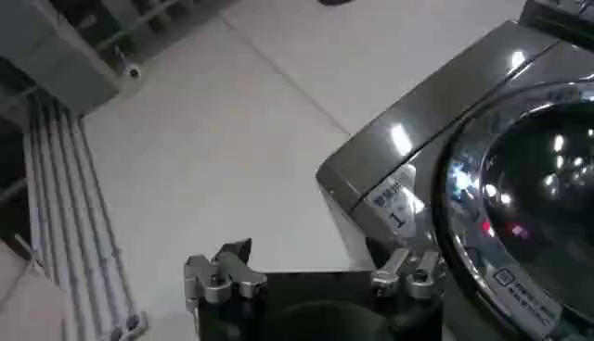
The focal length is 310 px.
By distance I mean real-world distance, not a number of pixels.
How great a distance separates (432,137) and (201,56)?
2112 mm

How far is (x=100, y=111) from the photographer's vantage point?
2268 millimetres

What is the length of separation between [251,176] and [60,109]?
1.830 meters

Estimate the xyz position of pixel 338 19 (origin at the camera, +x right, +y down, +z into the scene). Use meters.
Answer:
(0.313, -1.092, 2.203)

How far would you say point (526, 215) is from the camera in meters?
0.608

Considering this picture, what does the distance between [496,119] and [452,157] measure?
0.377ft

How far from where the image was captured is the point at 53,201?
186.0cm

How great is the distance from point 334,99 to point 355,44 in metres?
0.499

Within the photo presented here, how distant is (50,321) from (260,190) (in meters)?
0.985

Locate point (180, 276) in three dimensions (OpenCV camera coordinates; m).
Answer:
(-0.529, 0.490, 1.409)

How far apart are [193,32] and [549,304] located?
280.1cm

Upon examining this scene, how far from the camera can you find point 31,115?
2442mm

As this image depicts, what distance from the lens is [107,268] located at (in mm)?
1525

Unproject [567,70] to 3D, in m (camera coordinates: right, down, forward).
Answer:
(0.620, -0.228, 0.693)

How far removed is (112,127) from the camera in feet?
6.997

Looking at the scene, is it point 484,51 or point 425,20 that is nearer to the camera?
point 484,51

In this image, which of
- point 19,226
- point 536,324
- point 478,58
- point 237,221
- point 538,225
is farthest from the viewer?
point 19,226

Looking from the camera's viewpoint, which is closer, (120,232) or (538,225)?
(538,225)

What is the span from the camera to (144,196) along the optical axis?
5.659 feet

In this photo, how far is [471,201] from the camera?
21.13 inches

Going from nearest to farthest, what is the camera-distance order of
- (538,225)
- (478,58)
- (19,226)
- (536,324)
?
(536,324) < (538,225) < (478,58) < (19,226)

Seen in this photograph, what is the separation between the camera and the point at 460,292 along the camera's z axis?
522 millimetres

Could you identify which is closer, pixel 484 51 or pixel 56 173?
pixel 484 51
